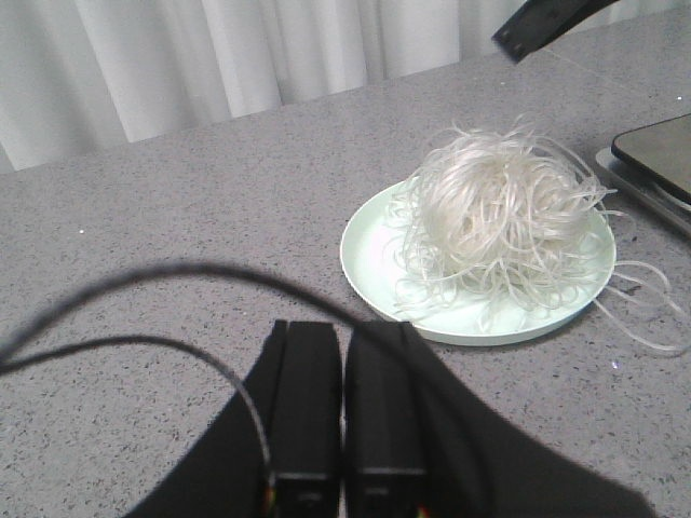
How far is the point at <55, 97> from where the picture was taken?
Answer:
~613 mm
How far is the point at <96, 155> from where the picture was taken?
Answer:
~616 mm
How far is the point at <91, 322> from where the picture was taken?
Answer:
~387 mm
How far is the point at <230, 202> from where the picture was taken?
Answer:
~492 mm
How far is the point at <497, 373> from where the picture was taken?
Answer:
~302 mm
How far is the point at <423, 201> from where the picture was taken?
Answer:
~343 mm
